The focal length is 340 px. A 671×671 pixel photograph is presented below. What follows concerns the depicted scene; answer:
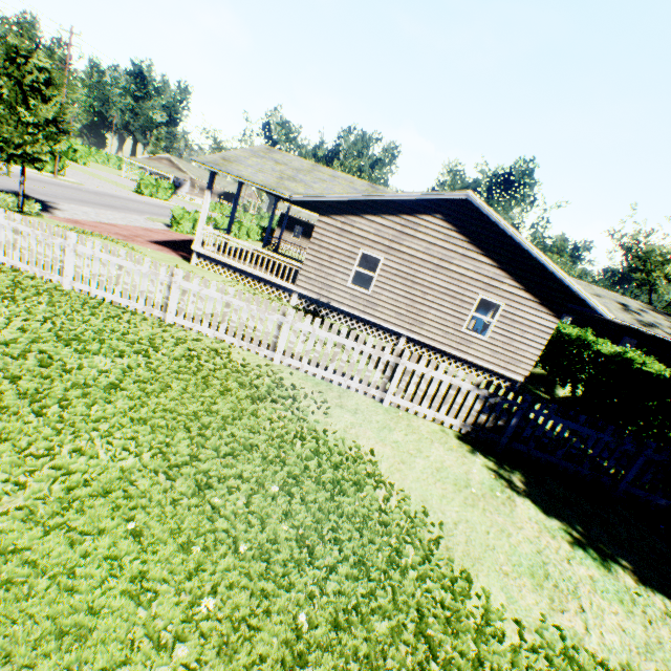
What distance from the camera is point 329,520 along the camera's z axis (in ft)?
12.0

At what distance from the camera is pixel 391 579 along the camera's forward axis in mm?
3252

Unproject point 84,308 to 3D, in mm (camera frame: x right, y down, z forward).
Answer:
(-5014, -534, 6699)

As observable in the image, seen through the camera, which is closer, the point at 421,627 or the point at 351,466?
the point at 421,627

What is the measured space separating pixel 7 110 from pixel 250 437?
1820 cm

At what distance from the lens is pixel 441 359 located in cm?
1408

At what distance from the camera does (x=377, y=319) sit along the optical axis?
14133mm

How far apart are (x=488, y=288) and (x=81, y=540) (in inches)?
533

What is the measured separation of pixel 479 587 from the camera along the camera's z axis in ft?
11.6

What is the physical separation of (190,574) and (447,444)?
4895mm

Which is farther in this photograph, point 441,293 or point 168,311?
point 441,293

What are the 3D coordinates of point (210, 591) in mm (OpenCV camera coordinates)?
(-954, 1952, 2555)

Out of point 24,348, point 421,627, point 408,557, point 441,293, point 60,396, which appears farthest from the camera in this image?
point 441,293

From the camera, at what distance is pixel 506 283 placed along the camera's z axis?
12883mm

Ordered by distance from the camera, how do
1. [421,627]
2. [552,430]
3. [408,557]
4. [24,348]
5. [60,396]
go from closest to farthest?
[421,627] → [408,557] → [60,396] → [24,348] → [552,430]

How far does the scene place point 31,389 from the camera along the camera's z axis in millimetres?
3930

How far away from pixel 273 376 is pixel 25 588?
14.1 ft

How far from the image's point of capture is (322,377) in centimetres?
715

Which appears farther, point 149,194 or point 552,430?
point 149,194

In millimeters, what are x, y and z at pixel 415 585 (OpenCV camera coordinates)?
(776, 2421, 3248)

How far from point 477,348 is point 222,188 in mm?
73982

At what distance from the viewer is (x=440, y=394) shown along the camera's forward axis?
674 centimetres

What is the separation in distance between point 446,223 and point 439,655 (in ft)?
41.5
